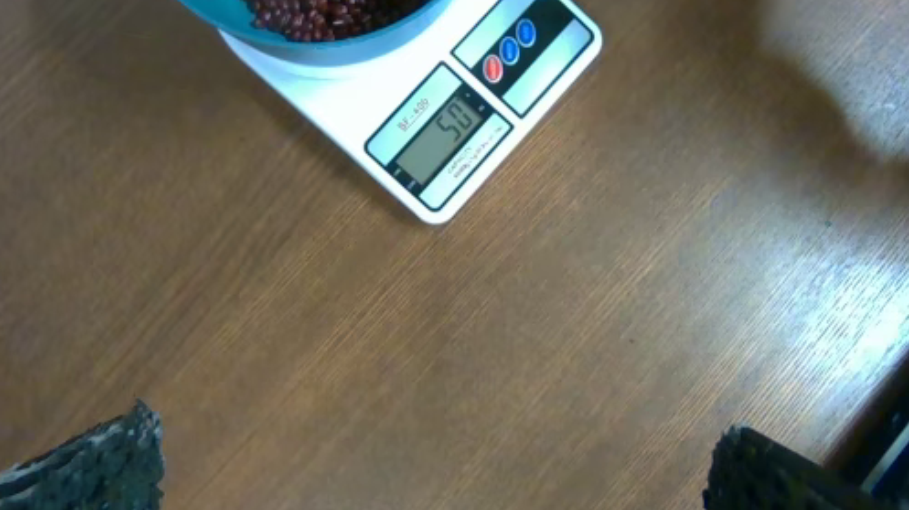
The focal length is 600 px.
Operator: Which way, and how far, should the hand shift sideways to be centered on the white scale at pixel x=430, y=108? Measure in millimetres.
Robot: Left by 8 millimetres
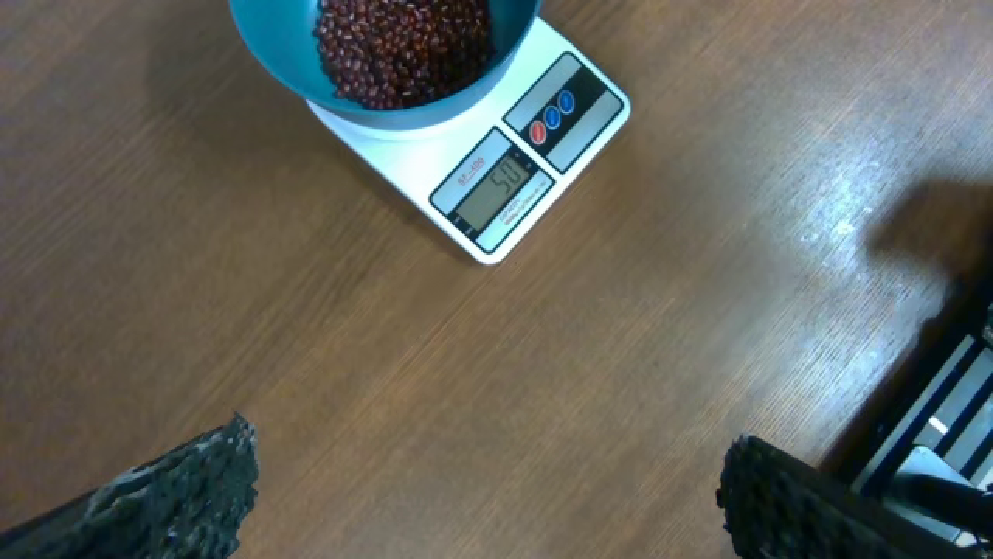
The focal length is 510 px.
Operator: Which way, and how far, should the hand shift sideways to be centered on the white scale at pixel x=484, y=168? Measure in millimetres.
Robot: Left by 8 millimetres
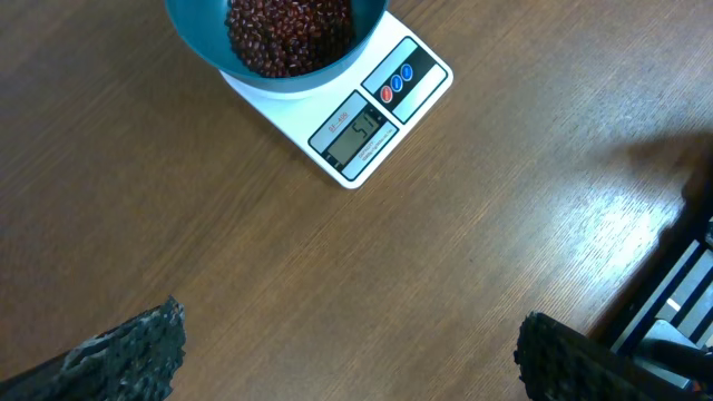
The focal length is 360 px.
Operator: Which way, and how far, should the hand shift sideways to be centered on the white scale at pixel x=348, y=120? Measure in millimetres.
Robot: Left by 8 millimetres
